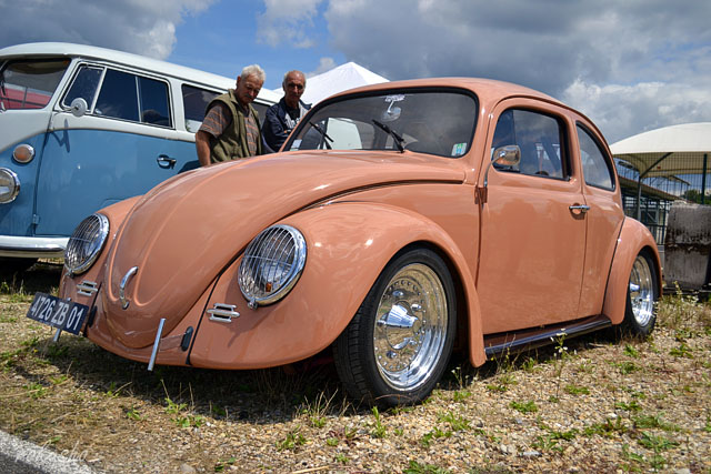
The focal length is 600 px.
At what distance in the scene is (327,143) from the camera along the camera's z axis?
12.9 feet

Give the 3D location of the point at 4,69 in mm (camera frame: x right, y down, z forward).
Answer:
(-3254, -1558, 5590)

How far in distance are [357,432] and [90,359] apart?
1647 mm

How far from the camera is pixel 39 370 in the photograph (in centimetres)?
299

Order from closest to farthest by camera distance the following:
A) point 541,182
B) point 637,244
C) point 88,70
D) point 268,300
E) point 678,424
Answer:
point 268,300
point 678,424
point 541,182
point 637,244
point 88,70

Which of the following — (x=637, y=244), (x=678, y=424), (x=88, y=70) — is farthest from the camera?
(x=88, y=70)

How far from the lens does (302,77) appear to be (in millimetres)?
5430

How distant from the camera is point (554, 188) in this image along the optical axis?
12.3 feet

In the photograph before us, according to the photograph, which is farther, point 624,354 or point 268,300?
point 624,354

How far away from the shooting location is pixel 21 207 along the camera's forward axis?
504 centimetres

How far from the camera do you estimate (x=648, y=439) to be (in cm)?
254

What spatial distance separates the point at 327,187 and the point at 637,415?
1.83 metres

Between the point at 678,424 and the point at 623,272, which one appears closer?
the point at 678,424

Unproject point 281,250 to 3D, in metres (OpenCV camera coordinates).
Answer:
(-0.29, 0.05, 2.38)

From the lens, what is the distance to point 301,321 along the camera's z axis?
230cm

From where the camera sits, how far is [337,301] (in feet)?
7.66

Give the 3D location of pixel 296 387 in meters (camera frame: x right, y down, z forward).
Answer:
(-0.28, 0.72, 2.85)

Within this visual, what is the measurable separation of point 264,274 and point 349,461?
30.3 inches

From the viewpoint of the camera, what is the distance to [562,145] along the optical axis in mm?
4023

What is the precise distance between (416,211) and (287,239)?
30.4 inches

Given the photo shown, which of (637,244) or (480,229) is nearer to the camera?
(480,229)

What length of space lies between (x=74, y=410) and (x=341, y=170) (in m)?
1.53

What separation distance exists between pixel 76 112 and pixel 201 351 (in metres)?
3.61
